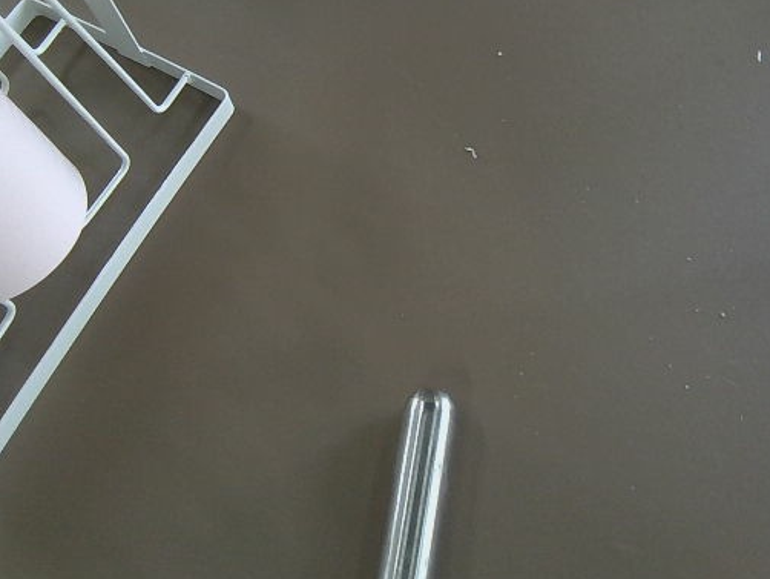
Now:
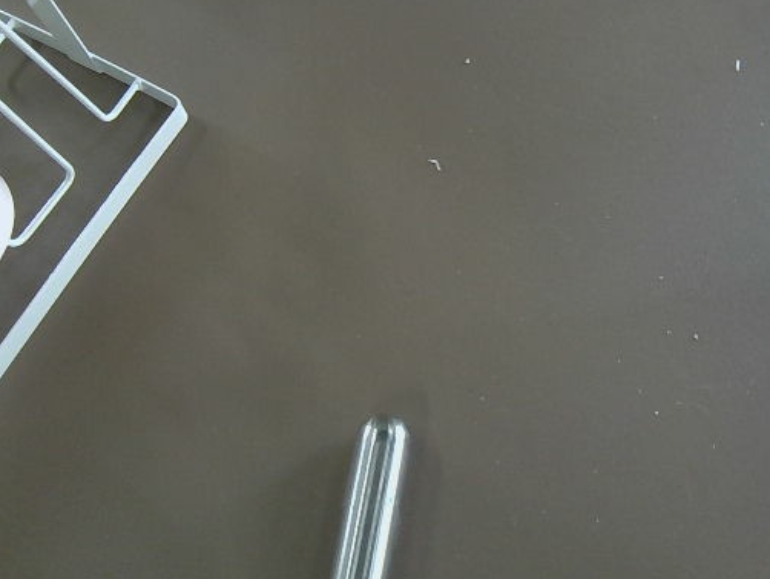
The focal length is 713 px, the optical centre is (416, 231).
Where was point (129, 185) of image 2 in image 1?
[181, 173]
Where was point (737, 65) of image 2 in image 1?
[758, 55]
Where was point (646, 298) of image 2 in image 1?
[675, 278]
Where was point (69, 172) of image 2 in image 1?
[125, 161]
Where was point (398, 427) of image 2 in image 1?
[443, 399]
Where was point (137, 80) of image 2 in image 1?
[186, 74]
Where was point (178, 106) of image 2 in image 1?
[226, 98]
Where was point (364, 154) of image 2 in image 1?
[403, 142]
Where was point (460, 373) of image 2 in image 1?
[500, 350]
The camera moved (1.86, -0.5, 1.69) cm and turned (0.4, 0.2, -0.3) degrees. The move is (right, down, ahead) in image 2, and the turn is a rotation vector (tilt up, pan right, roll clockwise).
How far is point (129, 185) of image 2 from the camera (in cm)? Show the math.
In image 1: (181, 173)
Lens distortion: small
Corrected for the turn = (181, 173) rotated by (-0.4, -0.2, 0.3) degrees = (179, 177)
Shift in x = 179 - 129 = 50 px
Pixels from centre = 179 - 416 = -237 px
Depth = (focal length * move right - pixels from centre * move ahead) / shift = (713 * 1.86 - (-237) * 1.69) / 50 = (1326.18 - (-400.53)) / 50 = 1726.71 / 50 = 34.5 cm
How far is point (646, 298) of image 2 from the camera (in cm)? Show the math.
In image 1: (675, 278)
Lens distortion: small
Corrected for the turn = (675, 278) rotated by (-0.4, -0.2, 0.3) degrees = (672, 284)
Shift in x = 672 - 646 = 26 px
Pixels from centre = 672 - 416 = 256 px
Depth = (focal length * move right - pixels from centre * move ahead) / shift = (713 * 1.86 - 256 * 1.69) / 26 = (1326.18 - 432.64) / 26 = 893.54 / 26 = 34.4 cm
